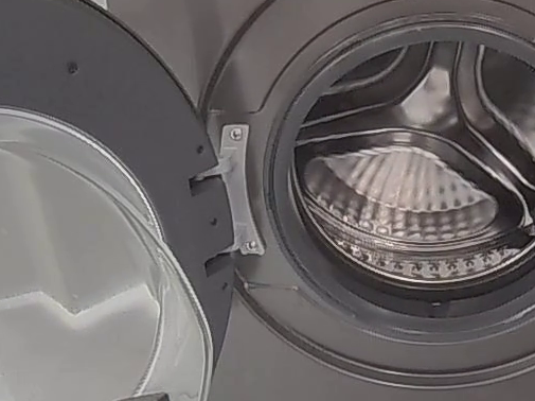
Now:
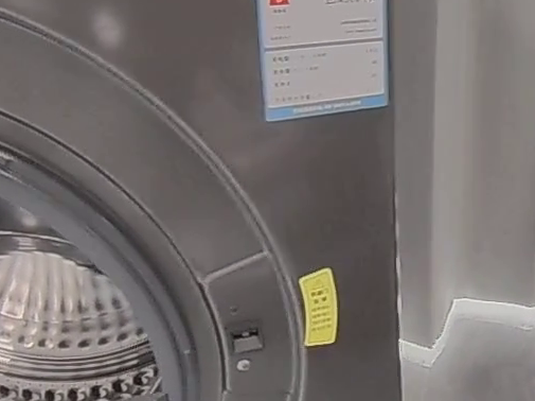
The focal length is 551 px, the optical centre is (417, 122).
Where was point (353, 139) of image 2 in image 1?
out of view
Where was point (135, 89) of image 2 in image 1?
out of view
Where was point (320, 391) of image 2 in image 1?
out of view
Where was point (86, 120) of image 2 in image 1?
out of view
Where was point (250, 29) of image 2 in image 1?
out of view
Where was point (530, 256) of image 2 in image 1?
out of view
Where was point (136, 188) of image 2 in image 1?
out of view
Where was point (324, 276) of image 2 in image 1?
out of view
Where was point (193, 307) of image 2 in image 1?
out of view
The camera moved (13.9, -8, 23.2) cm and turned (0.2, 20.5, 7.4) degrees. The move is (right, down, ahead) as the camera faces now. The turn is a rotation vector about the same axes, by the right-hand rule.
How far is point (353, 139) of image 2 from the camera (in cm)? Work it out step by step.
Match in image 1: out of view, so can't triangulate
Depth by eye ≈ 29.5 cm
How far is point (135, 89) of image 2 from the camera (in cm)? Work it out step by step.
Match in image 1: out of view, so can't triangulate
Depth by eye ≈ 24.6 cm
